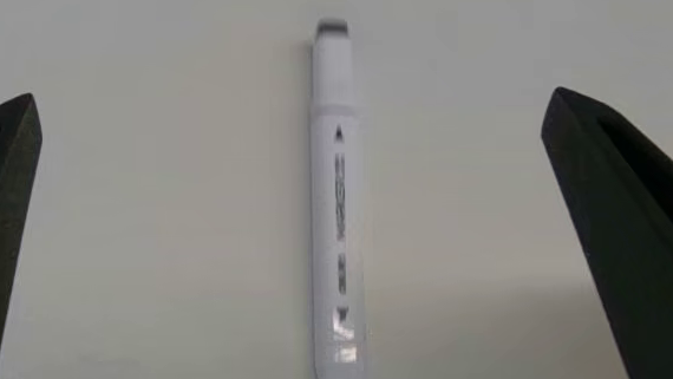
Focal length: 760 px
(1) I'd like to know the distance between the spot at <112, 293> and the marker at <338, 252>. Answer in centimetres.
Solution: 7.8
(2) how far the spot at <283, 95> from the spot at <306, 116>
Answer in centimetres.
Solution: 1.2
(3) Calculate the distance from the spot at <113, 82> to the spot at <360, 28>. Answer in centimetres.
Solution: 10.0
(4) What distance is the marker at <338, 252> from the camera at? Answer in centimetres.
Solution: 26.7
